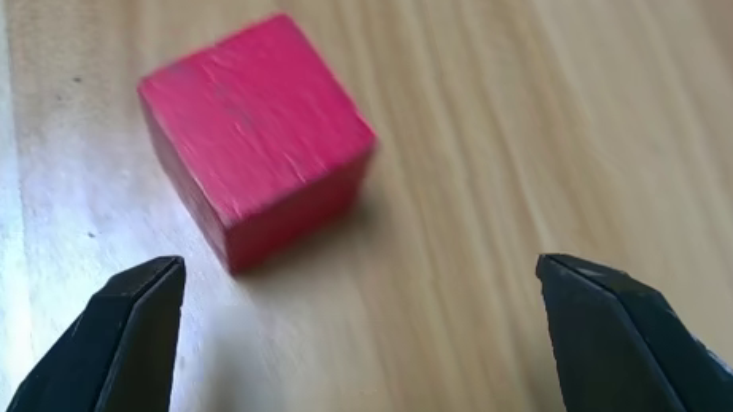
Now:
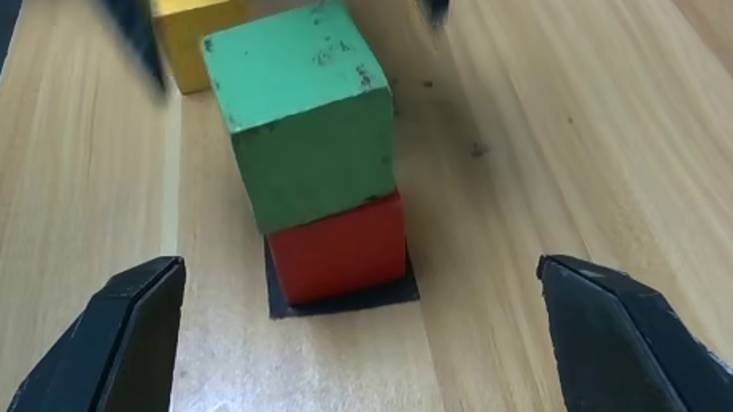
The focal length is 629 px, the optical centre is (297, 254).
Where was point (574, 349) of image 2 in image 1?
on the gripper
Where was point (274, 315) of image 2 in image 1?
out of view
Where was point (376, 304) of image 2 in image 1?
out of view
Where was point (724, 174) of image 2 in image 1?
out of view
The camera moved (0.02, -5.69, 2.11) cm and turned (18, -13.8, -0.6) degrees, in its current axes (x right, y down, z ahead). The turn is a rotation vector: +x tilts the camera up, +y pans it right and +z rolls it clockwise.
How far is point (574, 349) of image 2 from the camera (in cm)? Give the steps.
Same point in image 1: it moves with the camera, so can't triangulate
Depth by eye ≈ 10.8 cm
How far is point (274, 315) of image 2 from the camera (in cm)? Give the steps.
Same point in image 1: out of view, so can't triangulate
Depth by eye ≈ 20.4 cm
